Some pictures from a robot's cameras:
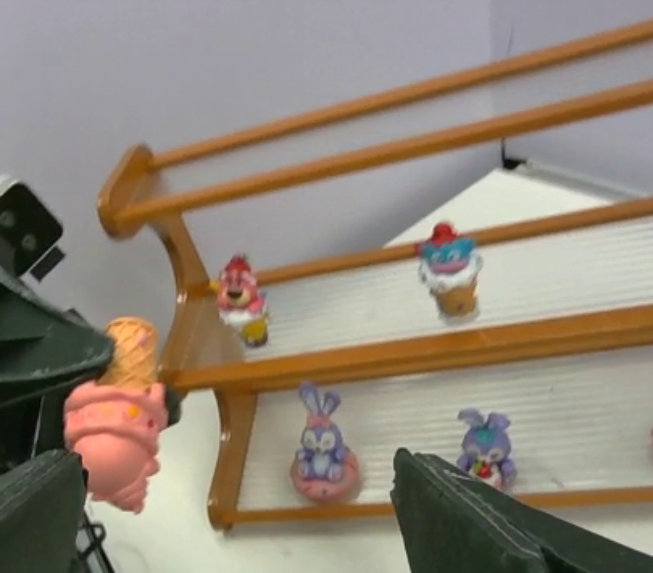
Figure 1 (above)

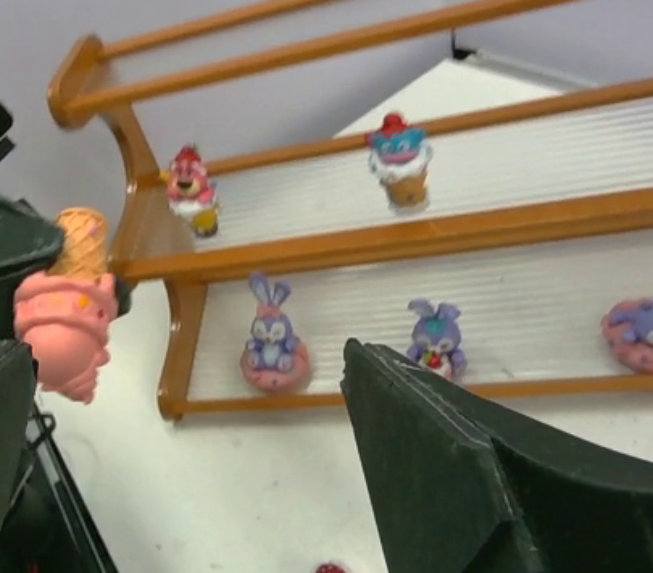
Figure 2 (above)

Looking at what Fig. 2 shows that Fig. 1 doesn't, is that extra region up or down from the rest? down
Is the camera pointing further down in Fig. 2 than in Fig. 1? yes
